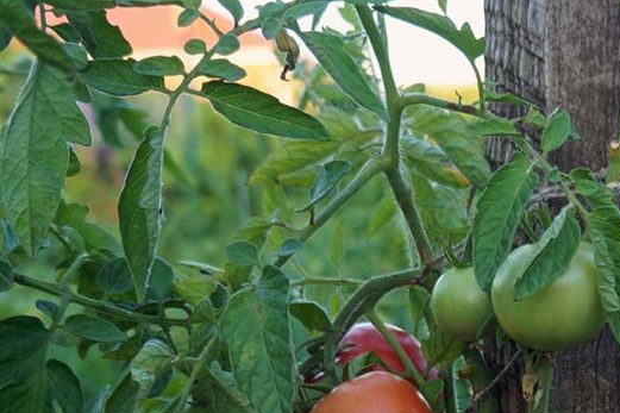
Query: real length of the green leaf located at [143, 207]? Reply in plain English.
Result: End to end, the green leaf located at [143, 207] spans about 7.7 cm.
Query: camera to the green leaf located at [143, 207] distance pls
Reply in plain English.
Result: The camera sees the green leaf located at [143, 207] at a depth of 90.0 cm.
